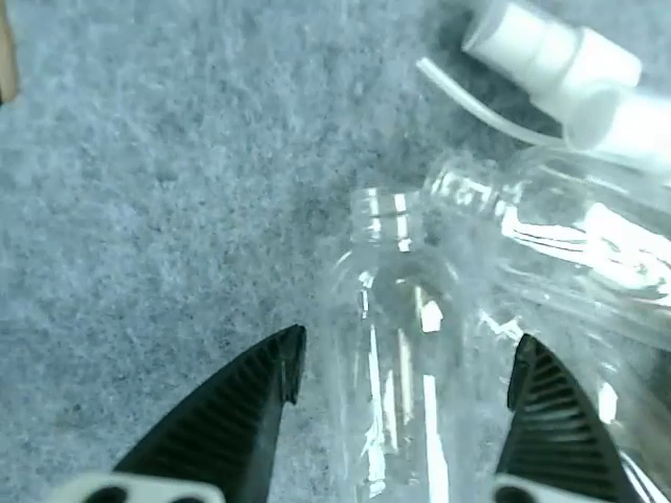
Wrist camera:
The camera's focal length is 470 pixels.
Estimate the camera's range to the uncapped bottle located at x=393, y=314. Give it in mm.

146 mm.

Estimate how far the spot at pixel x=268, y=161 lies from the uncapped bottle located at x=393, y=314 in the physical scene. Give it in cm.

5.9 cm.

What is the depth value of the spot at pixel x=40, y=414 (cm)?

14.7 cm.

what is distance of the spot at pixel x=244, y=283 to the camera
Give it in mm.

141 mm.

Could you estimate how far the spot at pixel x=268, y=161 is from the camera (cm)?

13.3 cm.

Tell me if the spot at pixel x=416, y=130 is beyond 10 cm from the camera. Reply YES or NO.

YES.

